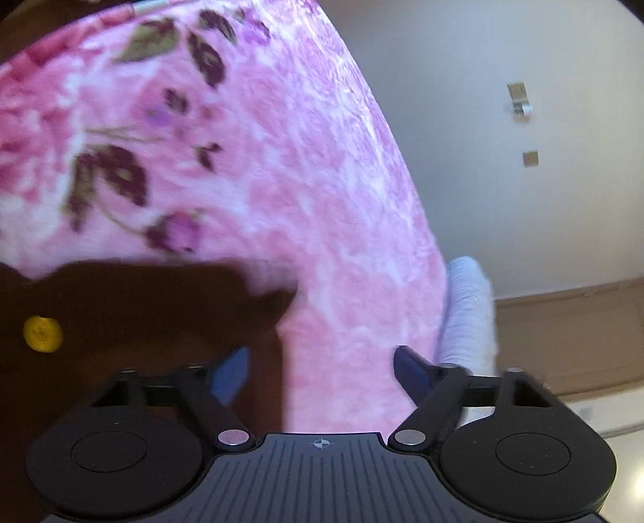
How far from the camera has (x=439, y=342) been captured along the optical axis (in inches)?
27.44

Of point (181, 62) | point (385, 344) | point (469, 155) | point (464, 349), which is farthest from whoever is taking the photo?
point (469, 155)

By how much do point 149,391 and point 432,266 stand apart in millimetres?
694

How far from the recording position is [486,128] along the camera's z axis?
3.911ft

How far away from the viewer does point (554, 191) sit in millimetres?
1241

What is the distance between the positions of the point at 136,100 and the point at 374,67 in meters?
1.431

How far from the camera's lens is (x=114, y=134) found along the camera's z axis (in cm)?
13.0

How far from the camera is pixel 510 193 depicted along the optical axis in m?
1.364

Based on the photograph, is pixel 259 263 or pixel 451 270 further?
pixel 451 270

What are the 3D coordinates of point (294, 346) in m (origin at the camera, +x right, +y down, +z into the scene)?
(-0.029, 0.062, 0.281)

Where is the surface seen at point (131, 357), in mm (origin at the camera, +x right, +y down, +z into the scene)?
(-103, 40, 131)

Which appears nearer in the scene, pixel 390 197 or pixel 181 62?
pixel 181 62

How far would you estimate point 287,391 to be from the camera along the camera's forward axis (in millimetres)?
265

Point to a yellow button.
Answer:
[42,333]

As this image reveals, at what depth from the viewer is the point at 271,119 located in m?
0.256

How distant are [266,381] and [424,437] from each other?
20.7cm

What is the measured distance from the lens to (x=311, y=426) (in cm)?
28.8

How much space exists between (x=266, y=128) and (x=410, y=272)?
15.64 inches
